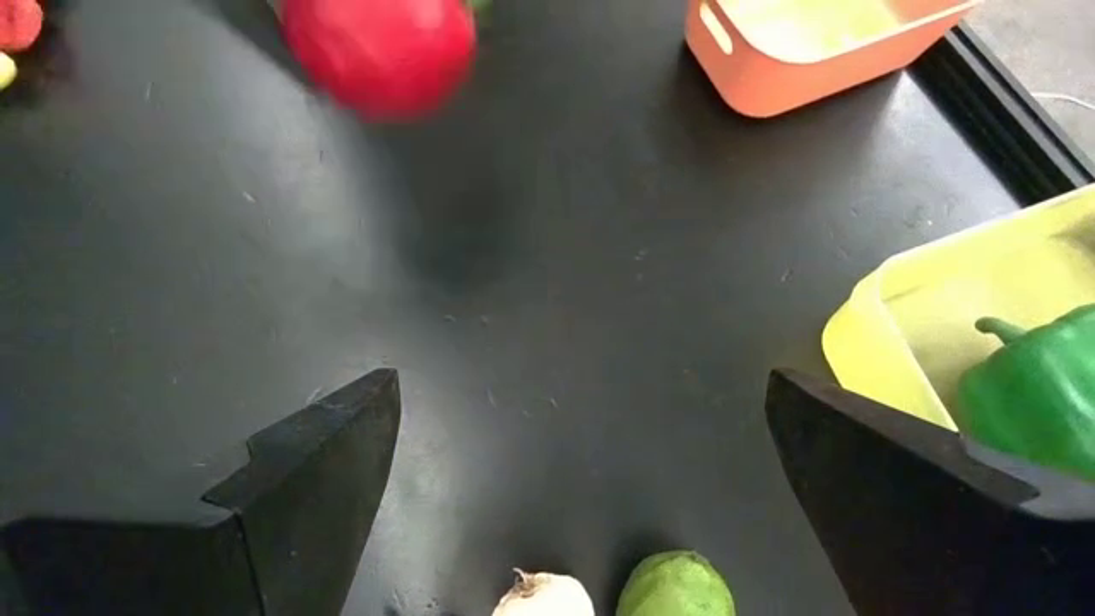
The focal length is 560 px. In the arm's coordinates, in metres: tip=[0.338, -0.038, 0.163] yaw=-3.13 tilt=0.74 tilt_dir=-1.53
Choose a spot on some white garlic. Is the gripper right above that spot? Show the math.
White garlic: pixel (544, 592)
Spot straight below the gripper: (577, 471)
Gap right in the image ≈ -0.015 m
Gap up in the image ≈ -0.048 m
Image right, in the arm's axes = (cos(yaw), sin(yaw)) = (cos(-3.13), sin(-3.13)) = (-1.000, -0.012)
Image up, in the arm's axes = (-sin(yaw), cos(yaw)) = (0.012, -1.000)
Move = gap right × image right + gap up × image up = -0.015 × (-1.000, -0.012) + (-0.048) × (0.012, -1.000) = (0.014, 0.048) m
New position = tip + move = (0.338, -0.038) + (0.014, 0.048) = (0.352, 0.010) m
Distance to move = √(0.014² + 0.048²) = 0.050 m
Lined up (within 0.02 m)? 0.050 ≥ 0.02, so no
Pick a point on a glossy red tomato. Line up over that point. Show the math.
Glossy red tomato: pixel (385, 50)
Spot straight below the gripper: (577, 471)
Gap right in the image ≈ -0.064 m
Gap up in the image ≈ 0.118 m
Image right, in the arm's axes = (cos(yaw), sin(yaw)) = (cos(-3.13), sin(-3.13)) = (-1.000, -0.012)
Image up, in the arm's axes = (-sin(yaw), cos(yaw)) = (0.012, -1.000)
Move = gap right × image right + gap up × image up = -0.064 × (-1.000, -0.012) + 0.118 × (0.012, -1.000) = (0.065, -0.117) m
New position = tip + move = (0.338, -0.038) + (0.065, -0.117) = (0.403, -0.155) m
Distance to move = √(0.065² + (-0.117)²) = 0.134 m
Already lined up (within 0.02 m)? 0.134 ≥ 0.02, so no
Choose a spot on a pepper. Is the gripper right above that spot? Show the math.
Pepper: pixel (1023, 416)
Spot straight below the gripper: (577, 471)
Gap right in the image ≈ 0.183 m
Gap up in the image ≈ 0.018 m
Image right, in the arm's axes = (cos(yaw), sin(yaw)) = (cos(-3.13), sin(-3.13)) = (-1.000, -0.012)
Image up, in the arm's axes = (-sin(yaw), cos(yaw)) = (0.012, -1.000)
Move = gap right × image right + gap up × image up = 0.183 × (-1.000, -0.012) + 0.018 × (0.012, -1.000) = (-0.183, -0.020) m
New position = tip + move = (0.338, -0.038) + (-0.183, -0.020) = (0.155, -0.058) m
Distance to move = √((-0.183)² + (-0.020)²) = 0.184 m
Lined up (within 0.02 m)? 0.184 ≥ 0.02, so no
